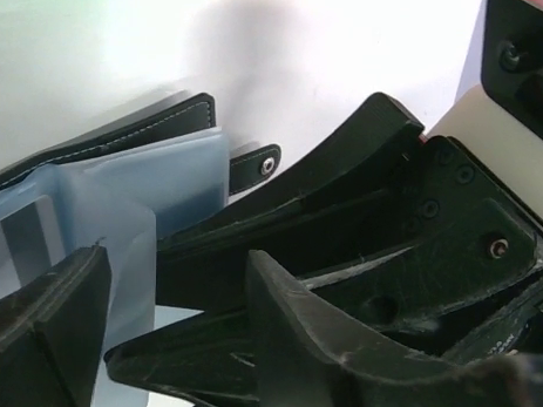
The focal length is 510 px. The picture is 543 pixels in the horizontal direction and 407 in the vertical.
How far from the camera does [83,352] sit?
0.370ft

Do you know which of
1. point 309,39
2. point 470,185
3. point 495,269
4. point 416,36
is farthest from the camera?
point 416,36

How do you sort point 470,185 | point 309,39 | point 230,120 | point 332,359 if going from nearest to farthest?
point 332,359 → point 470,185 → point 230,120 → point 309,39

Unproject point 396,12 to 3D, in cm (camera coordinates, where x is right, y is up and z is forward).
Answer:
(9.2, 14.4, 40.0)

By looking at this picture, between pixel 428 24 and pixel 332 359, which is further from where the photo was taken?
pixel 428 24

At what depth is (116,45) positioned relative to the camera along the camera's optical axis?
0.171 m

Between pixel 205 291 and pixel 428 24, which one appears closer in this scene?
pixel 205 291

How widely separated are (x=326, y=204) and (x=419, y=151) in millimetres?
37

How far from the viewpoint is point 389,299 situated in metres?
0.155

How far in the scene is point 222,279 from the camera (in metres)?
0.192

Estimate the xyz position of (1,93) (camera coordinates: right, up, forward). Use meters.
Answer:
(-0.079, 0.032, 0.138)

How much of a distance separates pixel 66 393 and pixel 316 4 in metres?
0.250

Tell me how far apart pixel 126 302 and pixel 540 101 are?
14.8cm

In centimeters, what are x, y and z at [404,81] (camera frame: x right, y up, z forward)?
(11.3, 10.7, 46.7)

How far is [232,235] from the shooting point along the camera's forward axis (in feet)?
0.596

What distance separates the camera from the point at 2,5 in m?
0.131

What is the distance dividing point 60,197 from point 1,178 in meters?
0.023

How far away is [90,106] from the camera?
169 millimetres

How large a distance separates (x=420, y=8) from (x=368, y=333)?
0.415m

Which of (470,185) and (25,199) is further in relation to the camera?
(470,185)

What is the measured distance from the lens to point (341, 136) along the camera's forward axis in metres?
0.194

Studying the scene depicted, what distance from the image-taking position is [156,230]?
20.6 centimetres
